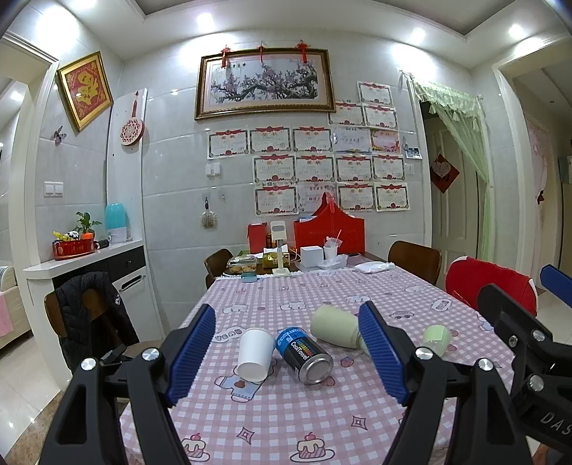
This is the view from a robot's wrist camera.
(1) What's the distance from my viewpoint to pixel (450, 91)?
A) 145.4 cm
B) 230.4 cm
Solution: A
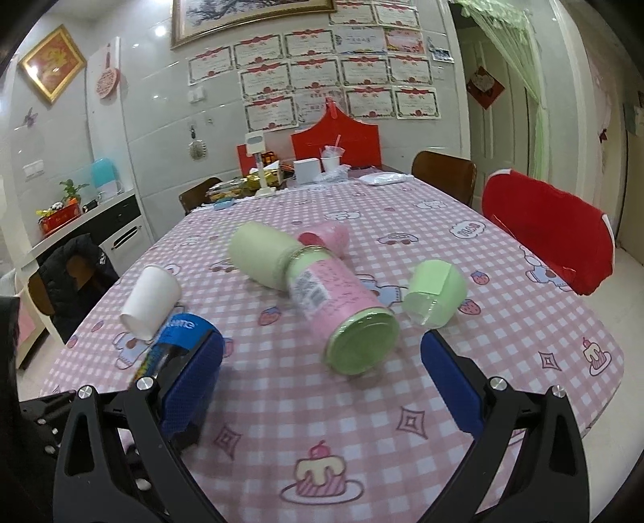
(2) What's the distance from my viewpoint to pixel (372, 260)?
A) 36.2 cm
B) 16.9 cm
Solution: A
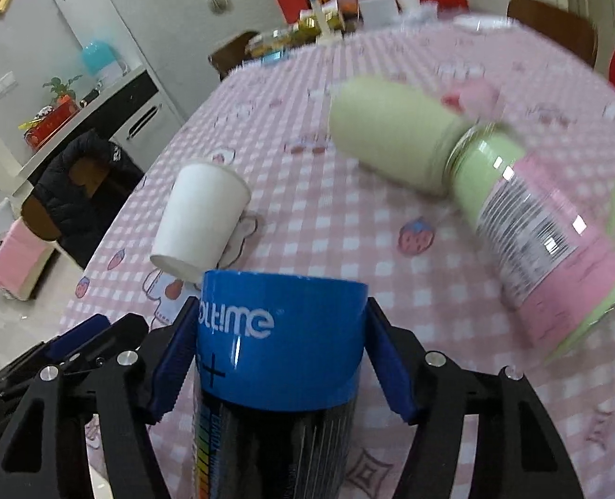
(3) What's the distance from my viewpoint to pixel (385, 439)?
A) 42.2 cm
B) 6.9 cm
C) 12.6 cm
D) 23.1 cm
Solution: C
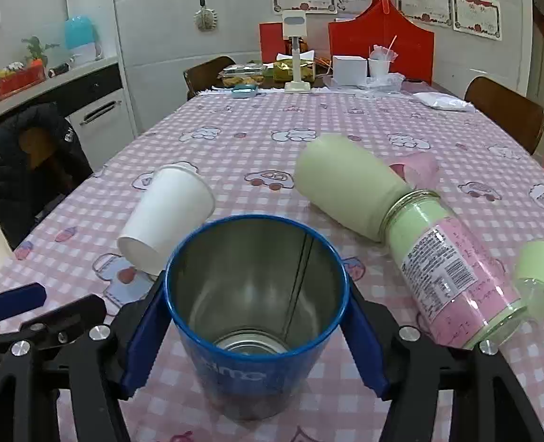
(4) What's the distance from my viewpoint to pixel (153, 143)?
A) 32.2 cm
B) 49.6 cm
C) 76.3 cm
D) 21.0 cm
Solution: B
